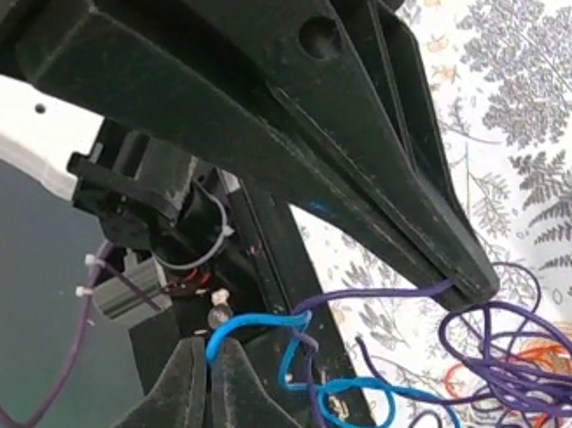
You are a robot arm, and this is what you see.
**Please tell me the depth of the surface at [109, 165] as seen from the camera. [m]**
0.413 m

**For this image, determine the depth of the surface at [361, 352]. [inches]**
17.6 in

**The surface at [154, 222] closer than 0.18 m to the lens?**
Nope

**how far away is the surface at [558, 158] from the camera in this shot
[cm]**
46.2 cm

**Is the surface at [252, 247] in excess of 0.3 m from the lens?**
Yep

